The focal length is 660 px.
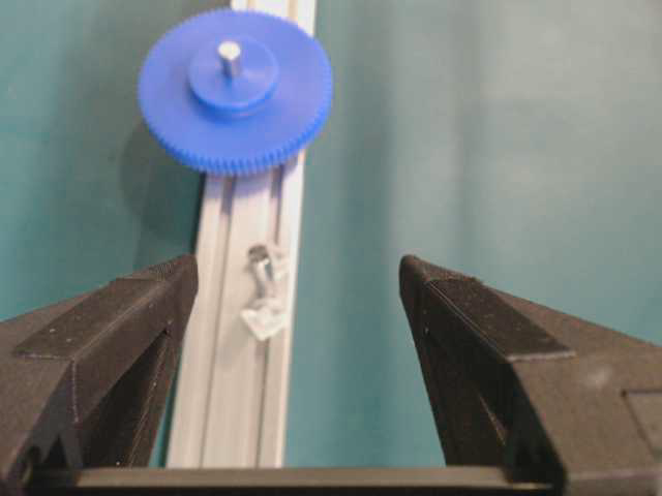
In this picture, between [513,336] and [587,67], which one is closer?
[513,336]

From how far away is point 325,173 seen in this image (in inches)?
18.28

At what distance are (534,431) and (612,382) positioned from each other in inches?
0.51

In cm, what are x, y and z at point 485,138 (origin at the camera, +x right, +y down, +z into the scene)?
(12.2, -7.7, 48.1)

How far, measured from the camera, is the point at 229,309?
39.9 cm

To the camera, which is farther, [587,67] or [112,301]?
[587,67]

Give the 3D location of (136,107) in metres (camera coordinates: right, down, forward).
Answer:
(-0.136, -0.101, 0.489)

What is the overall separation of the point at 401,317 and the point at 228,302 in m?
0.108

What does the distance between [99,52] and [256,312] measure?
26.2cm

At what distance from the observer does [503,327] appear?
106 mm

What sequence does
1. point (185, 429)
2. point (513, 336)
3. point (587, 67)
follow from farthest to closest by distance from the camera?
point (587, 67) → point (185, 429) → point (513, 336)

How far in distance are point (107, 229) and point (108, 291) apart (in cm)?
32.0

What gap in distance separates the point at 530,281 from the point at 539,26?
0.226 m

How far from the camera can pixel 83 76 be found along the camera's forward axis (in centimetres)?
50.1

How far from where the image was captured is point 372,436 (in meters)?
0.379

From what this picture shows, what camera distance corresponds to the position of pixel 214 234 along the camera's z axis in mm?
418

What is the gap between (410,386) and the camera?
0.392m

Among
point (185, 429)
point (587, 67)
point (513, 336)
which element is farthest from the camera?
point (587, 67)

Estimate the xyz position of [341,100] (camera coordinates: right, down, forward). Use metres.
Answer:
(0.017, -0.108, 0.497)

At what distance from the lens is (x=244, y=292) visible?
403mm

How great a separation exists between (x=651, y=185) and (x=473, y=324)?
41.5cm

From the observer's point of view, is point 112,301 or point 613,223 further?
point 613,223

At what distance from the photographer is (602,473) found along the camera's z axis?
8.0 cm
